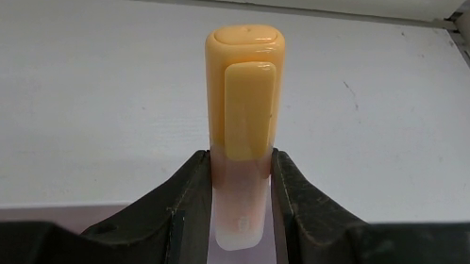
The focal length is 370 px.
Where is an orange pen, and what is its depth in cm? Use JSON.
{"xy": [245, 55], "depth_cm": 10.0}
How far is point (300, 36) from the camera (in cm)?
48.1
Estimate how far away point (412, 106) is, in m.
0.489
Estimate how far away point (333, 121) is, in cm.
42.7
